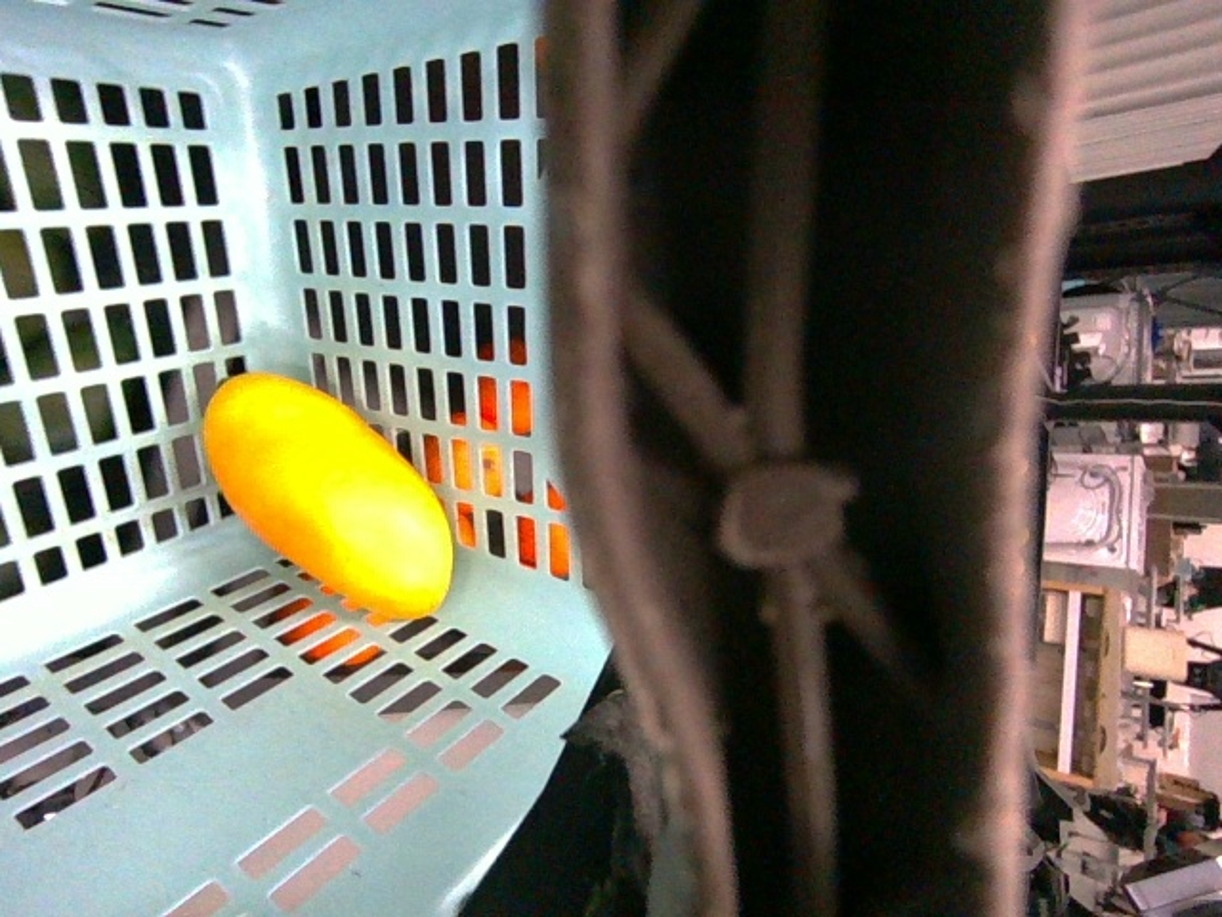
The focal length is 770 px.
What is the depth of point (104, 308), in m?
0.27
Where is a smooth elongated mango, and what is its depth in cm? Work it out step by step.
Location: (302, 469)
Opposite edges: (208, 408), (451, 574)
Span in pixels = sqrt((451 - 208)^2 + (574 - 408)^2) = 294 px
Physical span ≈ 11.9 cm
Distance = focal length * physical span / span in pixels = 770 * 11.9 / 294 = 31.2 cm
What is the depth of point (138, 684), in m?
0.27
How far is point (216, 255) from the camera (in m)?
0.30
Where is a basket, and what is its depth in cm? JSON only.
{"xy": [277, 186], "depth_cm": 29.5}
